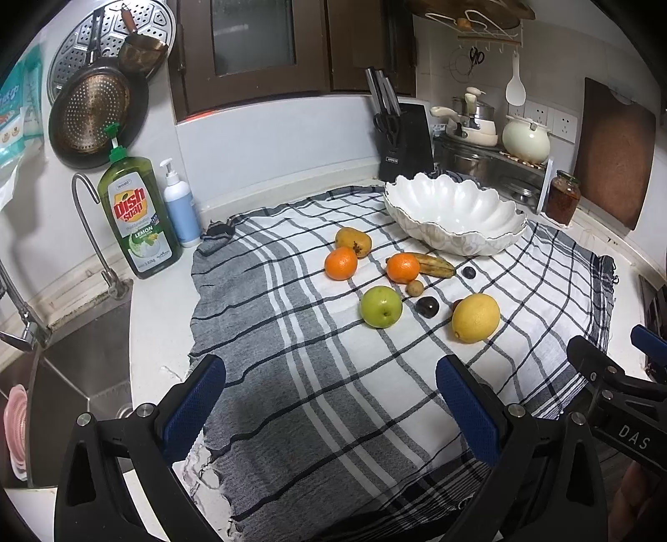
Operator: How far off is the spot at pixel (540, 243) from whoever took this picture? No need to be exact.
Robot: About 425 millimeters.
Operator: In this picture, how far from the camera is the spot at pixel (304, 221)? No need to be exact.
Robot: About 506 millimeters.
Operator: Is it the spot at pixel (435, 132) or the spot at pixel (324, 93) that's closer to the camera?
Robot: The spot at pixel (324, 93).
